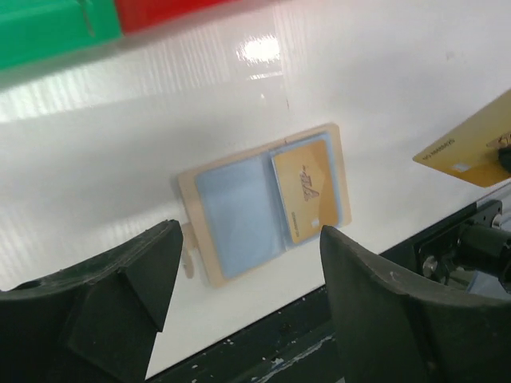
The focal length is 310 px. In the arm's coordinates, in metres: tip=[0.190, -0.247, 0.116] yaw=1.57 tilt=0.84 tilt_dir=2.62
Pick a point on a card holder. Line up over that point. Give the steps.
Card holder: at (261, 201)
Where the gripper would land: (187, 192)
Offset right in the image: about 0.063 m
Offset up in the image: about -0.012 m
Image right, in the arm's axes = (cos(yaw), sin(yaw)) = (cos(1.57), sin(1.57)) = (0.001, 1.000)
Image up, in the arm's axes = (-sin(yaw), cos(yaw)) = (-1.000, 0.001)
Move = offset right * image right + offset up * image up = 0.063 * (0.001, 1.000) + (-0.012) * (-1.000, 0.001) = (0.012, 0.063) m
New position = tip + move = (0.190, -0.247) + (0.012, 0.063) = (0.202, -0.184) m
Length of the move = sqrt(0.012^2 + 0.063^2) = 0.064 m
Already lined up (within 0.02 m)? 0.064 >= 0.02, so no
